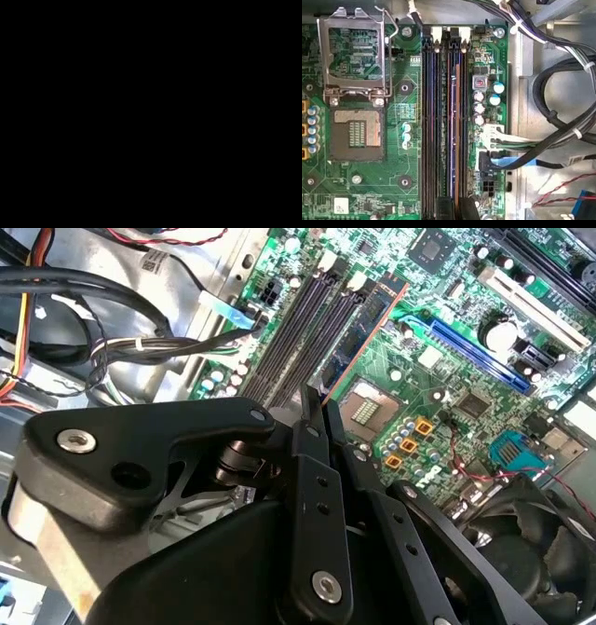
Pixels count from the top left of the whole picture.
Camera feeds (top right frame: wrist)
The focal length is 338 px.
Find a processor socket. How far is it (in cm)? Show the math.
Pixel: (357, 127)
Endpoints: (331, 135), (382, 135)
Apparent span = 382 - 331 = 51 px
Physical span ≈ 4.0 cm
Distance = focal length · physical span / apparent span = 338 · 4.0 / 51 = 26.5 cm
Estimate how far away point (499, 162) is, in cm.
24.9
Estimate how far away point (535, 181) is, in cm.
28.0
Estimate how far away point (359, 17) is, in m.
0.233
